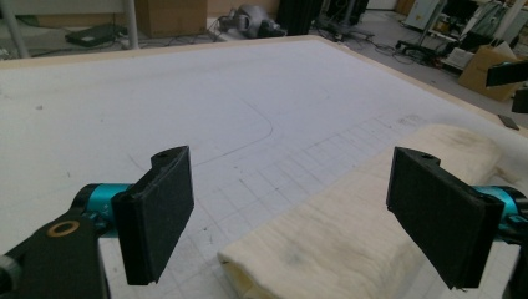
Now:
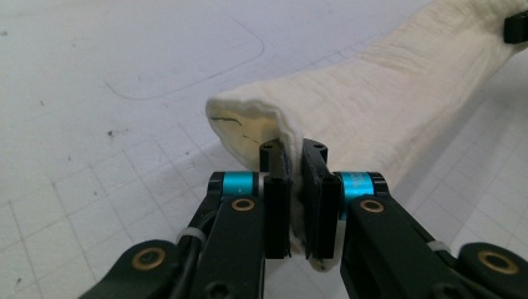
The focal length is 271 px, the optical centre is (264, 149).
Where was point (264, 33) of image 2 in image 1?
[272, 114]
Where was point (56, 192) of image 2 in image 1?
hidden
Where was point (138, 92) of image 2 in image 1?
hidden
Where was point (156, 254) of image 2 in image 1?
on the gripper
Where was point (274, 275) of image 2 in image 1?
out of view
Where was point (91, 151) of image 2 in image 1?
hidden
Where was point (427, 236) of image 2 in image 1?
on the gripper
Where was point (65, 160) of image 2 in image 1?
hidden
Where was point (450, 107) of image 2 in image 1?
hidden
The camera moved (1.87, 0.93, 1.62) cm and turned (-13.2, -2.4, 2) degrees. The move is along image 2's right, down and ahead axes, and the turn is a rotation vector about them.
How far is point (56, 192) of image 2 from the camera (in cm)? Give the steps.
Match in image 1: hidden, so can't triangulate
Depth by eye ~ 14.8 cm
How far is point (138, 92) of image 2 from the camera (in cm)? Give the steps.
Match in image 1: hidden, so can't triangulate
Depth by eye ~ 20.3 cm
